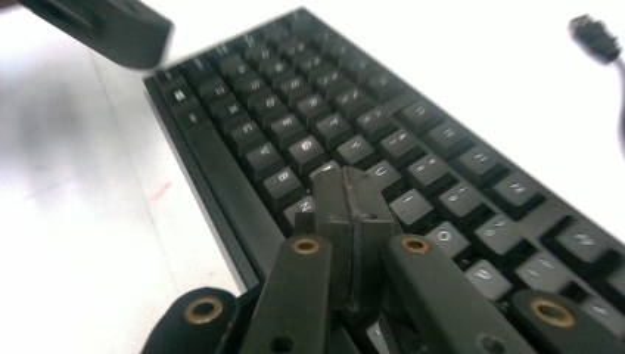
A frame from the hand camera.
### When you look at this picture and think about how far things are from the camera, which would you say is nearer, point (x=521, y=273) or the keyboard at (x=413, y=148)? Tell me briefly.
Pretty sure it's point (x=521, y=273).

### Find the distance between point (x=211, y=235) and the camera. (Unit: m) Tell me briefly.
0.155 m, roughly.

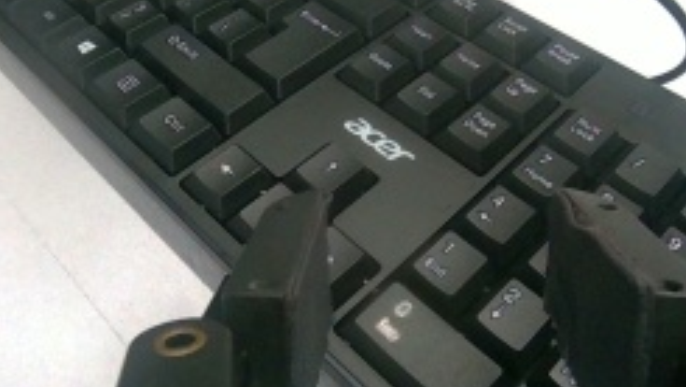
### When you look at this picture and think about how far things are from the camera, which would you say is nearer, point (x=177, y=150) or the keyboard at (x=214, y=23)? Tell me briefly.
Pretty sure it's point (x=177, y=150).

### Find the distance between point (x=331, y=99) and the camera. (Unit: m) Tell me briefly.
0.180 m, roughly.

